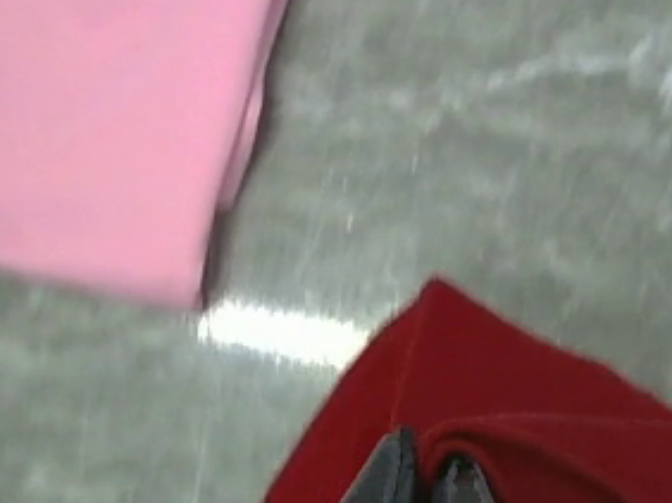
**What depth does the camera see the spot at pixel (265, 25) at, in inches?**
13.2

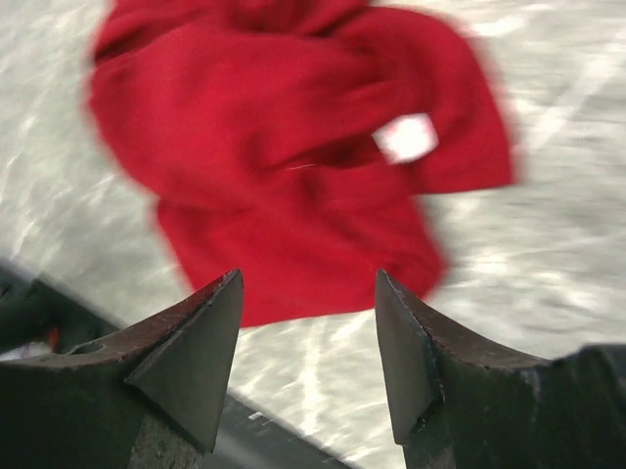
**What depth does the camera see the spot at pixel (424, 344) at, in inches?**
3.1

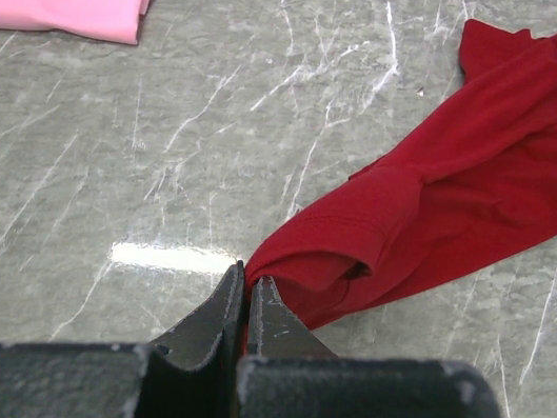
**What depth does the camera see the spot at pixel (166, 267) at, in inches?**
15.6

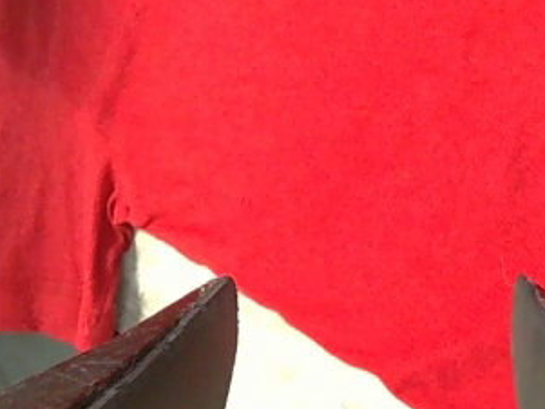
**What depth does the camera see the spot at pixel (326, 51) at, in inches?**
11.5

